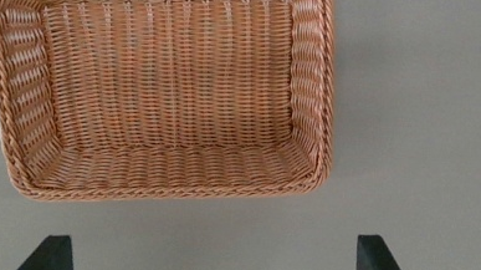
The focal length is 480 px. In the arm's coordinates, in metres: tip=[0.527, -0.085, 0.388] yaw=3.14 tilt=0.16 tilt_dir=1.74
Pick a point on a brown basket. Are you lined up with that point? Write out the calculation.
Brown basket: at (149, 82)
Going straight down, the gripper lands at: (226, 35)
Offset right in the picture ≈ -0.089 m
Offset up in the picture ≈ -0.052 m
Picture right, in the arm's axes = (cos(yaw), sin(yaw)) = (cos(3.14), sin(3.14)) = (-1.000, 0.002)
Picture up, in the arm's axes = (-sin(yaw), cos(yaw)) = (-0.002, -1.000)
Move = offset right · picture right + offset up · picture up = -0.089 · (-1.000, 0.002) + (-0.052) · (-0.002, -1.000) = (0.089, 0.052) m
Target = tip + move = (0.527, -0.085) + (0.089, 0.052) = (0.616, -0.033) m
Distance to move = √(0.089² + 0.052²) = 0.103 m
Lined up (within 0.02 m)? 0.103 ≥ 0.02, so no
